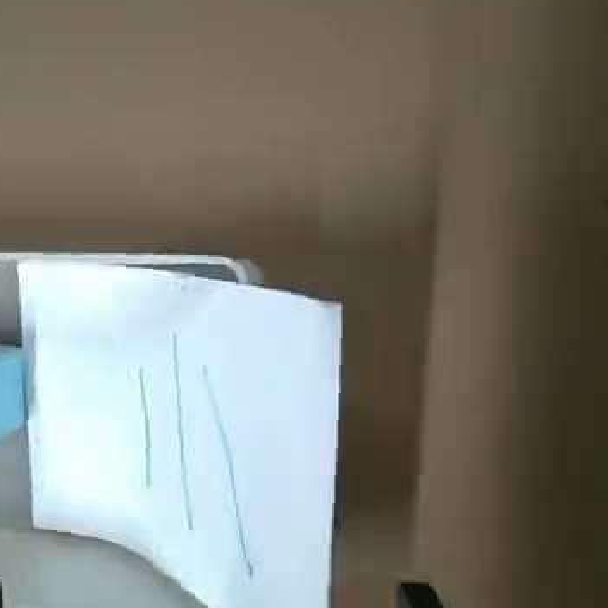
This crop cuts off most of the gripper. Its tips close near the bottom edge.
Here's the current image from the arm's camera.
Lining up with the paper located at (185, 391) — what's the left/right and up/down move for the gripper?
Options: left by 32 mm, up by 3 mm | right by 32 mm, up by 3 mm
left by 32 mm, up by 3 mm
